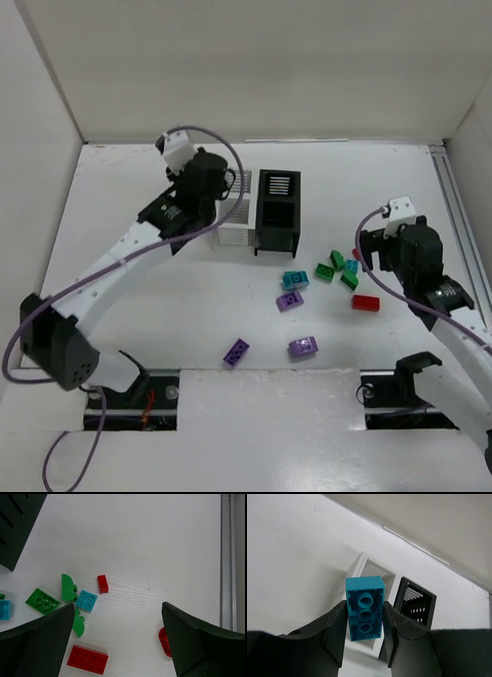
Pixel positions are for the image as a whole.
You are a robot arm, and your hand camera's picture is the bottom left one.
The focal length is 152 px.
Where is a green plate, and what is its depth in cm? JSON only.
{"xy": [42, 600], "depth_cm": 26.3}
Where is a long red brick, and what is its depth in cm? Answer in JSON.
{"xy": [87, 659], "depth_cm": 25.4}
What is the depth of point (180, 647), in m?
0.10
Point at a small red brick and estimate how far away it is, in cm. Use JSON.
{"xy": [102, 584], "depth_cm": 29.1}
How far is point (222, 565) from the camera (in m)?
0.38
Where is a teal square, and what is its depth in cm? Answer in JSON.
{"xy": [86, 600], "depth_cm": 27.3}
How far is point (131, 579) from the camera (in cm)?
32.1
